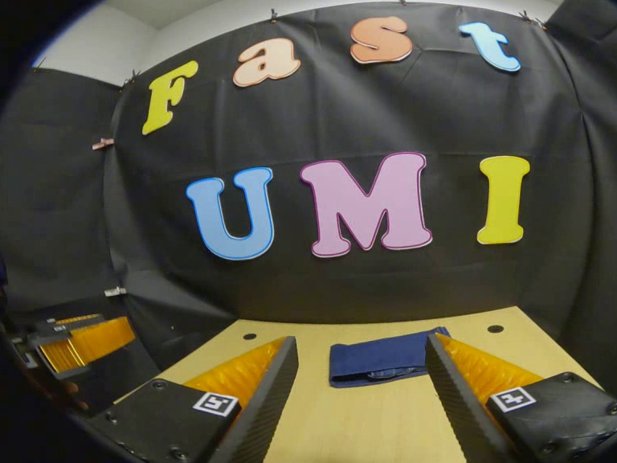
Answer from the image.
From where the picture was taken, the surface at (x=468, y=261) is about 69.6 cm away.
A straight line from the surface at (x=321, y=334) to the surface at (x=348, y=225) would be 44.6 cm long.
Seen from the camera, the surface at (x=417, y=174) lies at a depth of 68.2 cm.
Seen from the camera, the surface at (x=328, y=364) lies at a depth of 65.7 cm.
